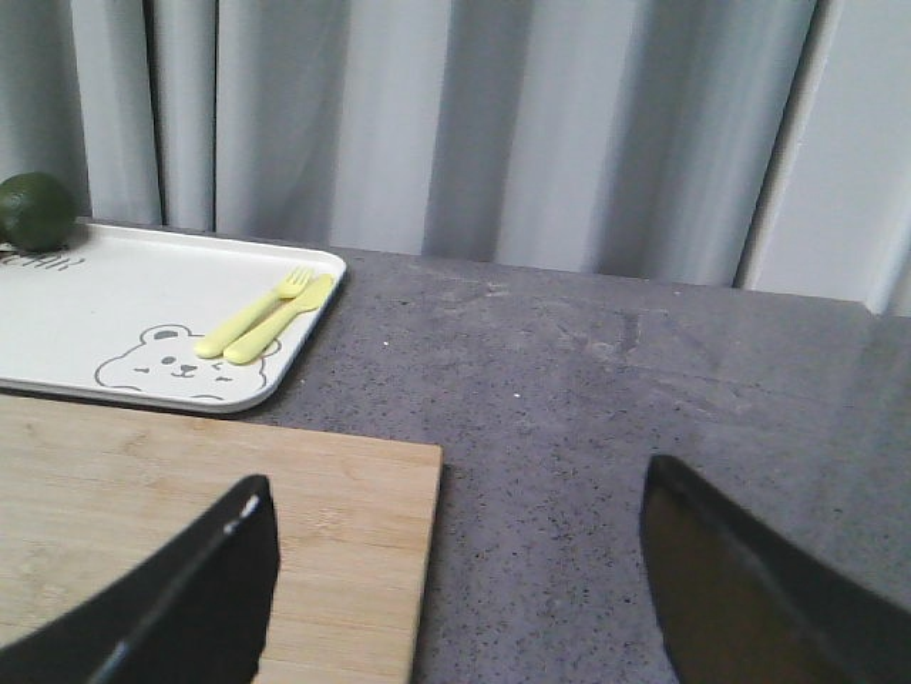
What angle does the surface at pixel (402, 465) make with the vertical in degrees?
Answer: 90
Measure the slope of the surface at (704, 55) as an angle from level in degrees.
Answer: 90
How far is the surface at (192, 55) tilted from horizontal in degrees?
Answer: 90
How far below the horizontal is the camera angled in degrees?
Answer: 28
